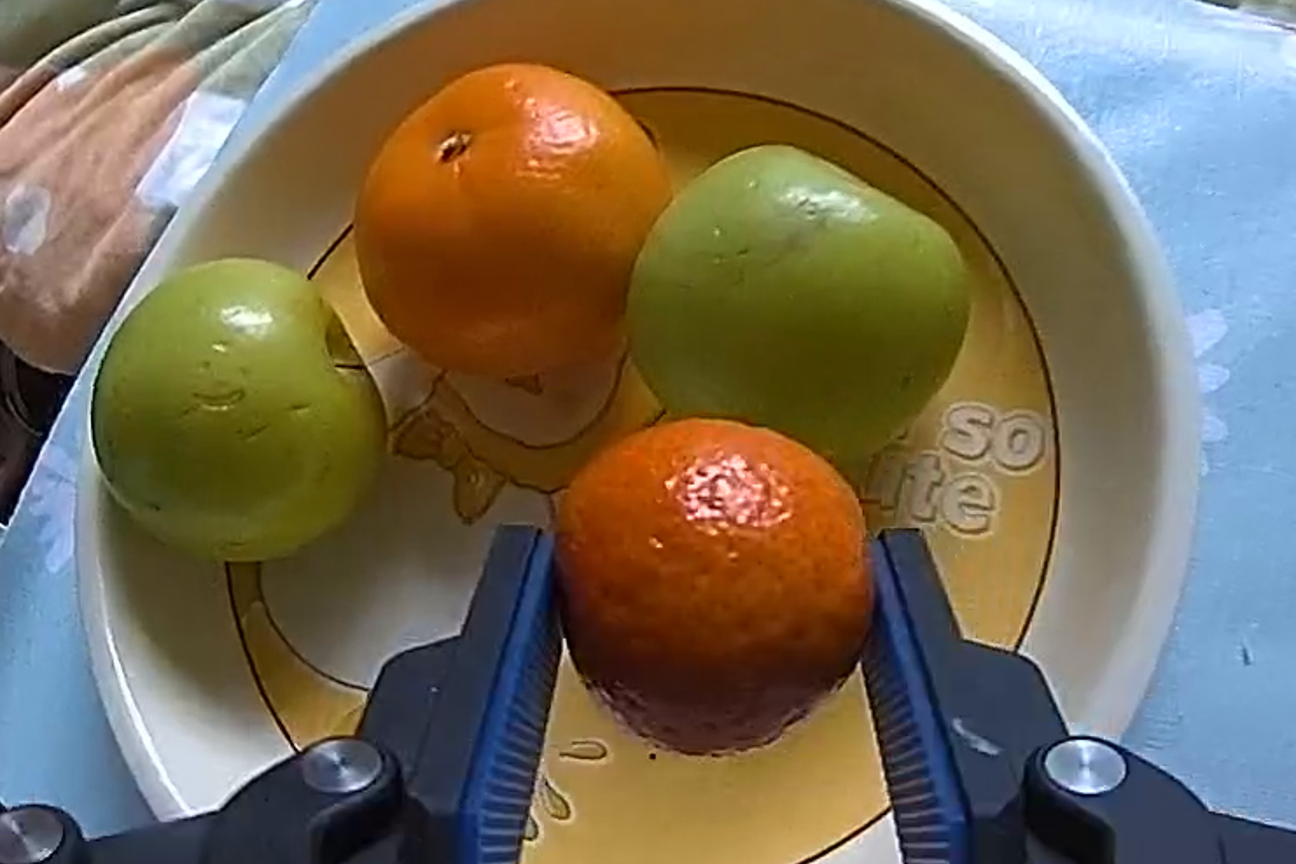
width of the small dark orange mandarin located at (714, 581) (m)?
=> 0.03m
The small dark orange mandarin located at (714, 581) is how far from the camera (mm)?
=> 101mm
